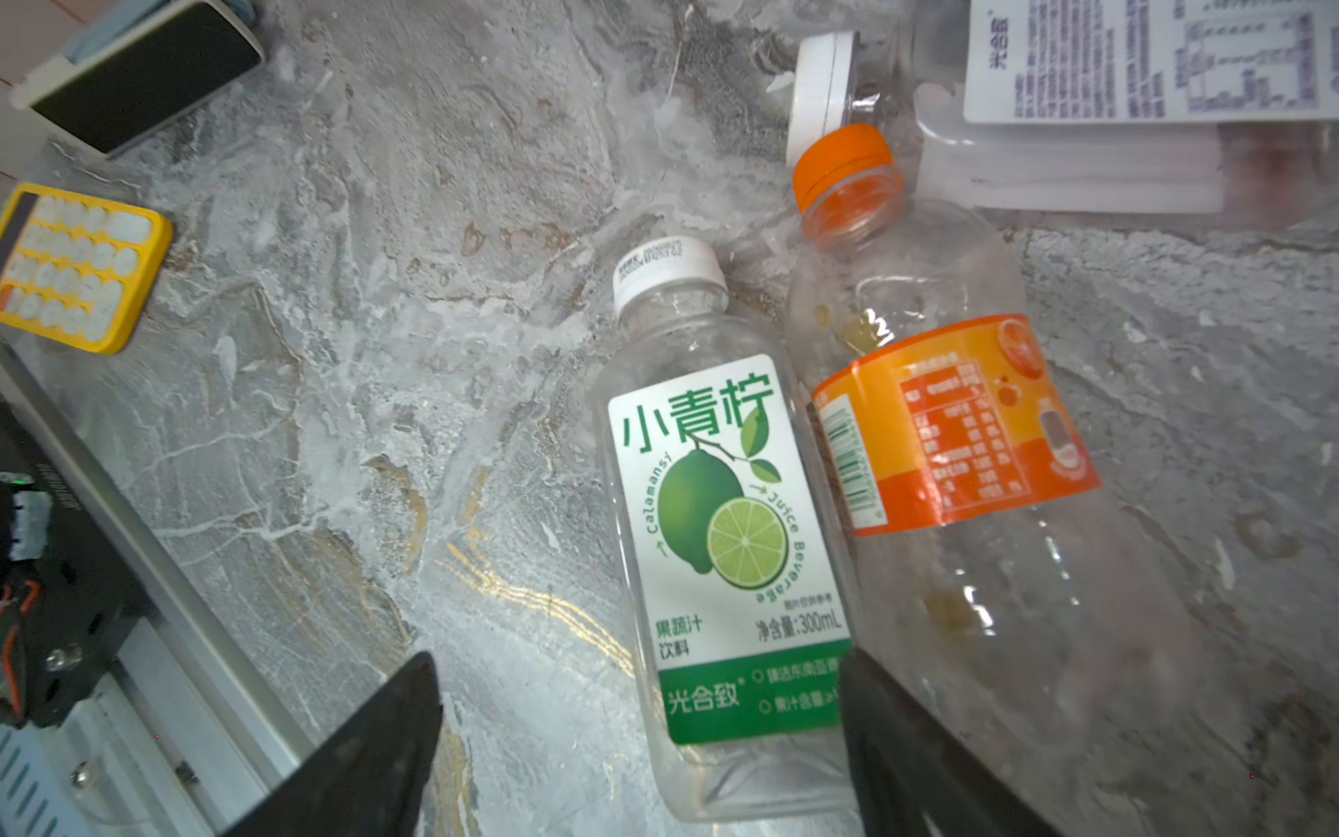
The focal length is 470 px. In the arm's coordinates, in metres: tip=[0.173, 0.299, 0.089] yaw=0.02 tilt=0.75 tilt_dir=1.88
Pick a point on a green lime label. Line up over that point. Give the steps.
Green lime label: pixel (725, 545)
Where the gripper would land: (667, 637)
Offset right in the picture ≈ 0.016 m
Offset up in the picture ≈ 0.024 m
Picture right, in the arm's axes = (cos(yaw), sin(yaw)) = (cos(0.02), sin(0.02)) = (1.000, 0.020)
Picture up, in the arm's axes = (-sin(yaw), cos(yaw)) = (-0.020, 1.000)
Move = offset right × picture right + offset up × picture up = 0.016 × (1.000, 0.020) + 0.024 × (-0.020, 1.000) = (0.016, 0.024) m
Target = tip + move = (0.173, 0.299) + (0.016, 0.024) = (0.189, 0.323) m
Distance to move = √(0.016² + 0.024²) = 0.029 m
Already lined up (within 0.02 m)? 0.029 ≥ 0.02, so no
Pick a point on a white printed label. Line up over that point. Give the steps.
White printed label: pixel (1086, 109)
Where the gripper would land: (667, 637)
Offset right in the picture ≈ 0.124 m
Offset up in the picture ≈ 0.134 m
Picture right, in the arm's axes = (cos(yaw), sin(yaw)) = (cos(0.02), sin(0.02)) = (1.000, 0.020)
Picture up, in the arm's axes = (-sin(yaw), cos(yaw)) = (-0.020, 1.000)
Move = offset right × picture right + offset up × picture up = 0.124 × (1.000, 0.020) + 0.134 × (-0.020, 1.000) = (0.121, 0.136) m
Target = tip + move = (0.173, 0.299) + (0.121, 0.136) = (0.294, 0.435) m
Distance to move = √(0.121² + 0.136²) = 0.182 m
Already lined up (within 0.02 m)? 0.182 ≥ 0.02, so no
